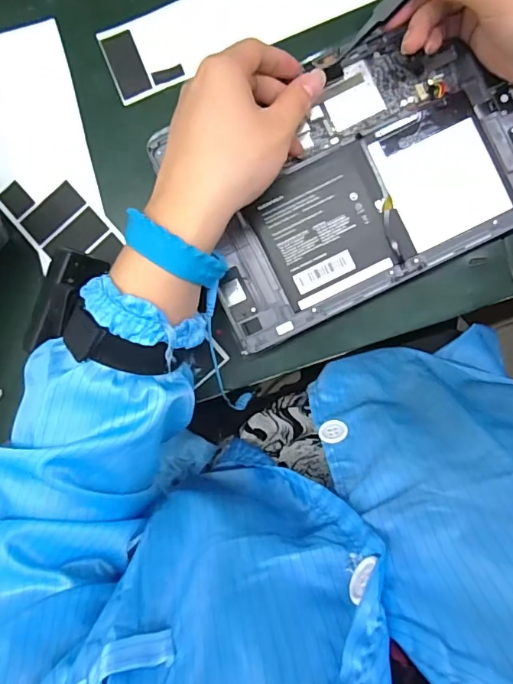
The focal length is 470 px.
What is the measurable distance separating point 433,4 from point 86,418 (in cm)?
32.1

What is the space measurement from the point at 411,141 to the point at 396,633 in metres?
0.286

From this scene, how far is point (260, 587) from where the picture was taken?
22.4 cm

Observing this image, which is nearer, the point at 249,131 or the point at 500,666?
the point at 500,666

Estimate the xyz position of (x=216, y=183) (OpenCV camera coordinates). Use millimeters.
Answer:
(-21, -86, 248)

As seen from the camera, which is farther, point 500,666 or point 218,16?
point 218,16

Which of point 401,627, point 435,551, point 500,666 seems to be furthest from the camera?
point 435,551

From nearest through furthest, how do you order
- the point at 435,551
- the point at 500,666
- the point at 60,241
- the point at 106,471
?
the point at 500,666, the point at 435,551, the point at 106,471, the point at 60,241

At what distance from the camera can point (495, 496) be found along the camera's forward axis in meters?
0.217

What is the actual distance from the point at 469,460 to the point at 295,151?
0.219 metres

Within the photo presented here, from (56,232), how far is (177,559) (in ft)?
0.832

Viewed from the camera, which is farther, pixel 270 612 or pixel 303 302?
pixel 303 302

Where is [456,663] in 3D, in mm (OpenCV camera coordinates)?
(68, 107, 167)

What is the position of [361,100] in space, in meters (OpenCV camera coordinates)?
(0.090, -0.208, 0.384)

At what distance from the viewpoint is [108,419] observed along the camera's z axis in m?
0.274

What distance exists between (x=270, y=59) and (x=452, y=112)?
13.3cm

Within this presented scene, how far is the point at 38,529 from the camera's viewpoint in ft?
0.902

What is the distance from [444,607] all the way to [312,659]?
0.054 meters

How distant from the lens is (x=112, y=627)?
0.226 metres

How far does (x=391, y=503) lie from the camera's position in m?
0.243

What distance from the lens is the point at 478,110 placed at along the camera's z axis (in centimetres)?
30.8

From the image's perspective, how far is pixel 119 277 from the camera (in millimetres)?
264

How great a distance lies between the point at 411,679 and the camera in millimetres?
172
